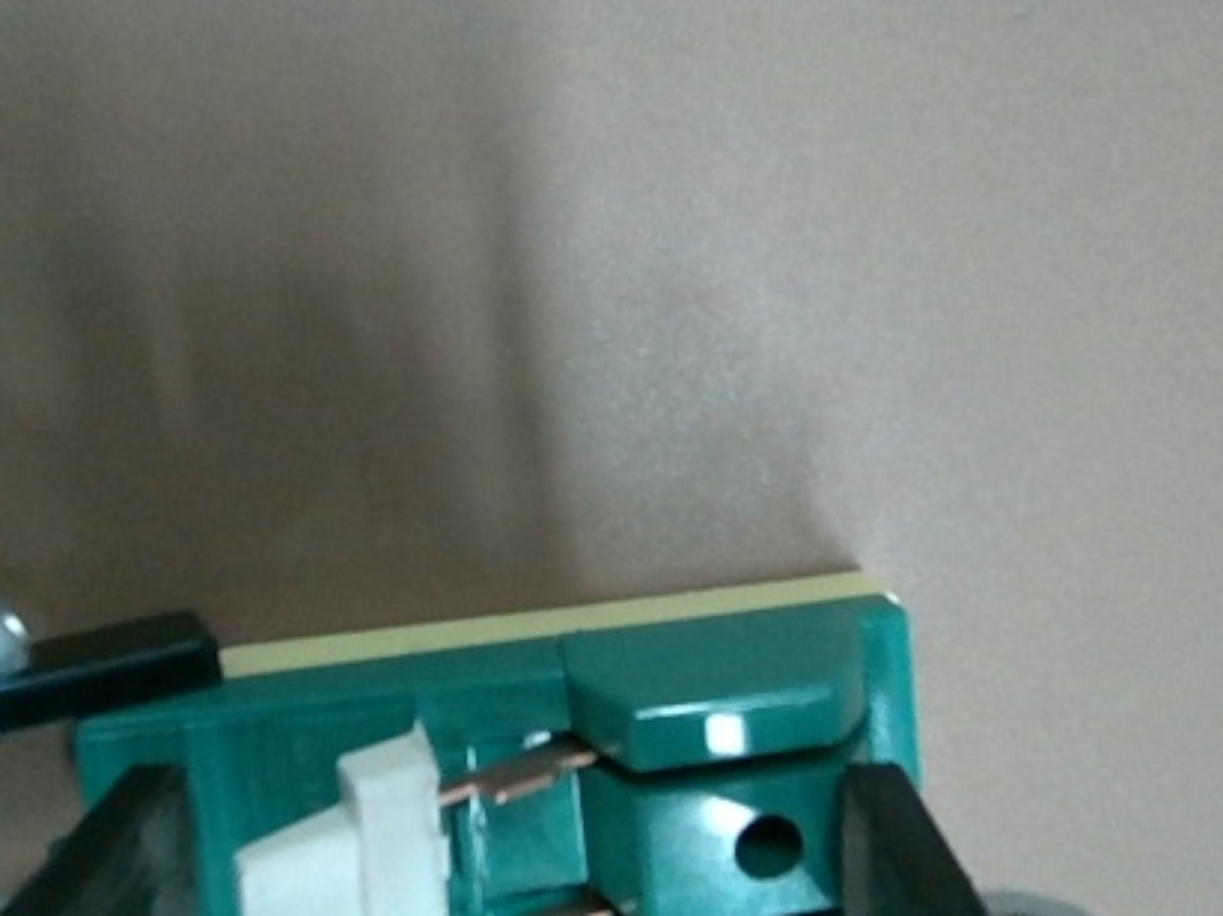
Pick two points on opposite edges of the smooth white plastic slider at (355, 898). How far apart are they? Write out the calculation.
Real size: about 2.4 cm
Edge pixels: (243, 910), (444, 889)
Apparent size = sqrt((444 - 243)^2 + (910 - 889)^2) = 202 px
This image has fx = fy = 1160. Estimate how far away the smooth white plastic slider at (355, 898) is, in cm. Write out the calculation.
Distance from the camera = focal length * real size / apparent size = 1160 * 2.4 / 202 = 13.8 cm
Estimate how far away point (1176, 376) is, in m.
0.197
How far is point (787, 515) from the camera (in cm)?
19.2
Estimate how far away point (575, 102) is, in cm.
18.4
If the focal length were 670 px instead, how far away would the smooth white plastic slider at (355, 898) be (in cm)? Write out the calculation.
Distance from the camera = focal length * real size / apparent size = 670 * 2.4 / 202 = 8.0 cm
